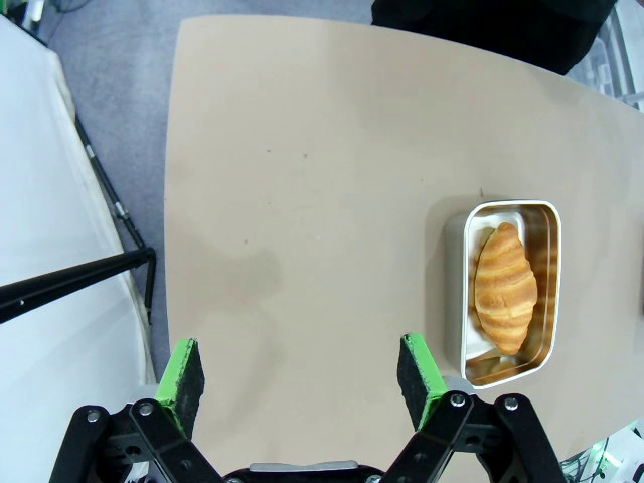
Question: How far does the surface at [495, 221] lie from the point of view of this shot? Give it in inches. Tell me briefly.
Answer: Depth: 14.2 inches.

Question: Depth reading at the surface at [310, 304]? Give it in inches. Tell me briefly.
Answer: I'd say 13.5 inches.

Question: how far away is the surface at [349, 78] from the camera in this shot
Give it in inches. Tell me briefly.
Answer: Estimated at 13.0 inches.

